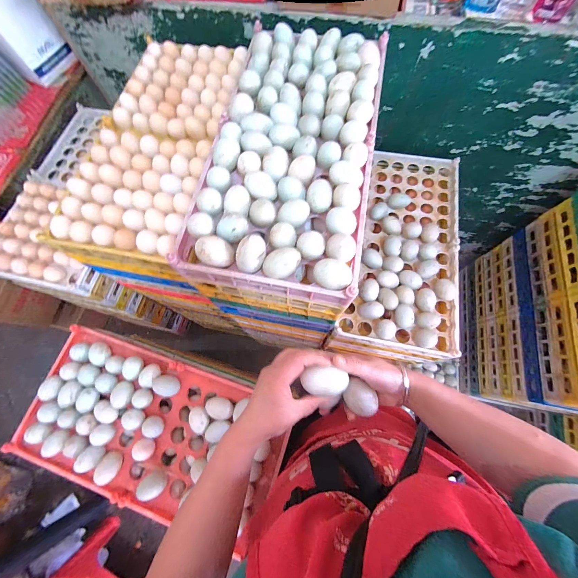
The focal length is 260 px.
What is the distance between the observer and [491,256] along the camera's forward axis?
1.061 meters

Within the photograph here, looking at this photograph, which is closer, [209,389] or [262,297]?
[262,297]

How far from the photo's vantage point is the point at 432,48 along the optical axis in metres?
0.579

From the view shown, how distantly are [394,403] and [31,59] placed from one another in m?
1.267

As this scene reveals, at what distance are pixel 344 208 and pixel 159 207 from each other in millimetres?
350

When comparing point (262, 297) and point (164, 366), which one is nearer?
point (262, 297)

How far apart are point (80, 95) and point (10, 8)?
222 millimetres

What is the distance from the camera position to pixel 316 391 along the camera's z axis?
33.1 cm

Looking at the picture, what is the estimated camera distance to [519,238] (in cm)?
92.4

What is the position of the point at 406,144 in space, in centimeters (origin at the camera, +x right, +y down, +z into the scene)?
(35.6, -44.1, 79.7)

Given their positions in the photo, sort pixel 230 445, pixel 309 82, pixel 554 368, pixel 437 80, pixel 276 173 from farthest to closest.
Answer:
pixel 554 368 → pixel 437 80 → pixel 309 82 → pixel 276 173 → pixel 230 445

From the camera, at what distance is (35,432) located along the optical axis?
1.894 feet

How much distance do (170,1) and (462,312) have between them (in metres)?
1.452

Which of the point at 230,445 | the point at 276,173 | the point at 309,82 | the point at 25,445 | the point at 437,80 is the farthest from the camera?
the point at 437,80

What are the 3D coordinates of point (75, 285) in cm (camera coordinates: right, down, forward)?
(-54.5, -1.0, 66.2)

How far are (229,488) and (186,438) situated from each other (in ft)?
1.166

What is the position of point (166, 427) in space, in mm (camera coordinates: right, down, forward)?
(-281, 317, 604)

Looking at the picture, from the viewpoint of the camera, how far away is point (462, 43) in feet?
1.834

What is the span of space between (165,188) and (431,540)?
1.941ft

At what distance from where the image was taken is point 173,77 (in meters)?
0.607

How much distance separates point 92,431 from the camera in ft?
1.890

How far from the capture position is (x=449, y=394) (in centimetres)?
33.9

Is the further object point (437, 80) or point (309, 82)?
point (437, 80)
